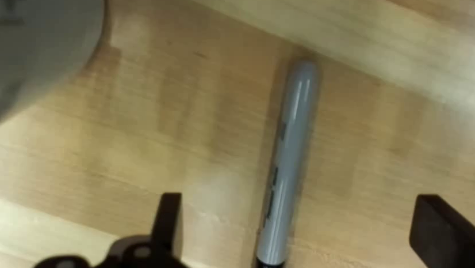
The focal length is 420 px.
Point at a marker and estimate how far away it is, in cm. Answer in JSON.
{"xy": [303, 80], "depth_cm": 15.9}
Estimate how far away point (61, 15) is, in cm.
10.8
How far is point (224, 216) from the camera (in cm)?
18.7
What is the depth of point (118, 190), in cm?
18.2
